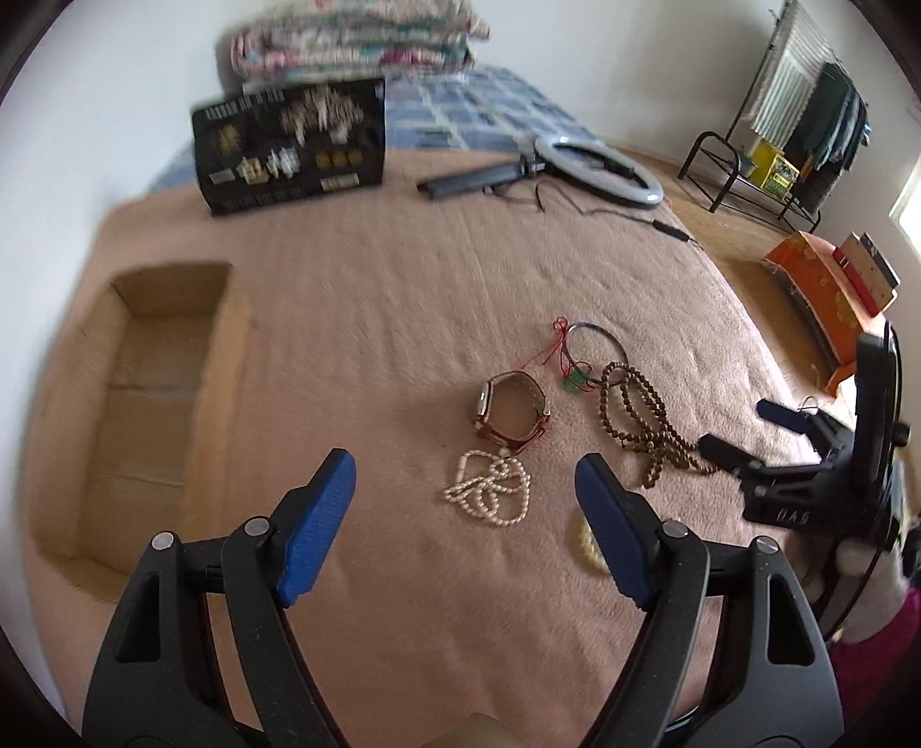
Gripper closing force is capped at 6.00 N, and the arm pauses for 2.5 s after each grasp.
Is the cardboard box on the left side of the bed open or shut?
The cardboard box is open.
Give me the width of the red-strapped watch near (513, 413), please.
~5.4 centimetres
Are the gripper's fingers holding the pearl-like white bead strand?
No, the white bead strand is lying on the bed cover.
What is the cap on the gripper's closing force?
6.00 N
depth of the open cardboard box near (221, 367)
~20.4 centimetres
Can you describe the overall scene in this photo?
A gripper with blue-padded fingers reaches over a bed with a pinkish-brown cover, where a watch, beaded strands and a bangle are laid out. A cardboard container sits to the left, with a black printed box and a ring-shaped device towards the back. A second black gripper is at the right, and clothes hang on a rack in the far corner.
